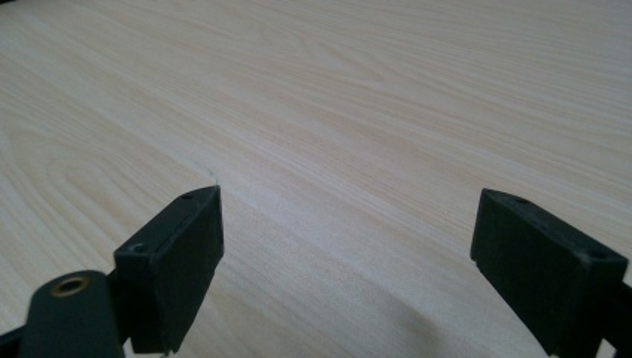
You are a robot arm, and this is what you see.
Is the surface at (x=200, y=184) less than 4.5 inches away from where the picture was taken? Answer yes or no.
No.
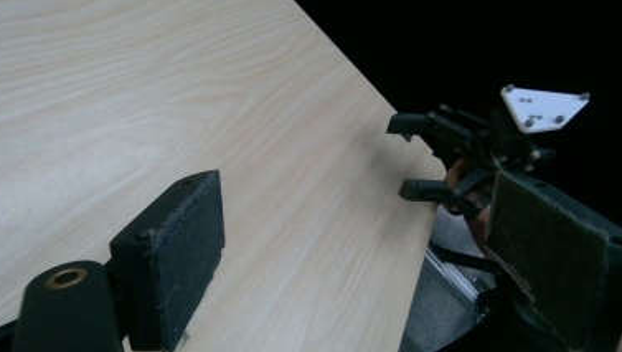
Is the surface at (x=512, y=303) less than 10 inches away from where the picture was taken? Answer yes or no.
No.
